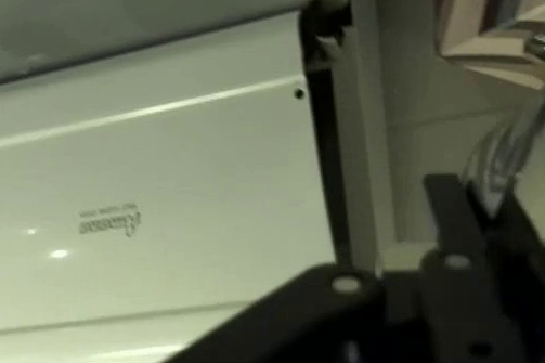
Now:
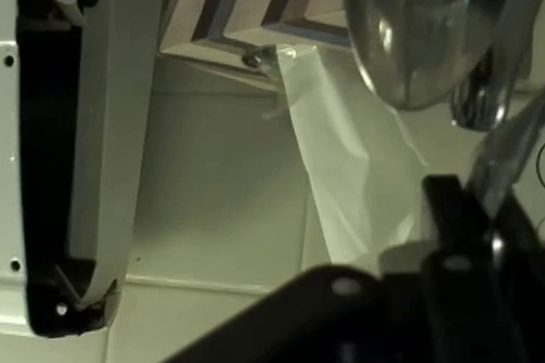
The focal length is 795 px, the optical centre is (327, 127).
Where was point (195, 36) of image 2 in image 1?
[482, 29]
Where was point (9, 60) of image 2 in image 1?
[299, 92]
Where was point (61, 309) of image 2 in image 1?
hidden
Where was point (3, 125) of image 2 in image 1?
[302, 151]
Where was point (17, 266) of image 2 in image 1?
hidden
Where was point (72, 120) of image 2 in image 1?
[341, 149]
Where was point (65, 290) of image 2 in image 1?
hidden
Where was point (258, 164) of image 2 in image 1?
hidden
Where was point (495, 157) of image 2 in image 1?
moved
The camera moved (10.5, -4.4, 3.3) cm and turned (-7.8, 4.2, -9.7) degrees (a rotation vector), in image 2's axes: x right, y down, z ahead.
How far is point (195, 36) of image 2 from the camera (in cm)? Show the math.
In image 1: (482, 29)
Lens distortion: small
With the camera's turn undone = (482, 29) rotated by (7.8, -4.2, 9.7) degrees = (449, -58)
Shift in x = 449 - 195 = 254 px
Pixels from centre = 449 - 327 = 122 px
Depth = (focal length * move right - pixels from centre * move ahead) / shift = (795 * 10.5 - 122 * 3.3) / 254 = (8347.5 - 402.6) / 254 = 7944.9 / 254 = 31.3 cm
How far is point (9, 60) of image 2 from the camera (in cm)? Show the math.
In image 1: (299, 92)
Lens distortion: small
With the camera's turn undone = (299, 92) rotated by (7.8, -4.2, 9.7) degrees = (255, -27)
Shift in x = 255 - 9 = 246 px
Pixels from centre = 255 - 327 = -72 px
Depth = (focal length * move right - pixels from centre * move ahead) / shift = (795 * 10.5 - (-72) * 3.3) / 246 = (8347.5 - (-237.6)) / 246 = 8585.1 / 246 = 34.9 cm
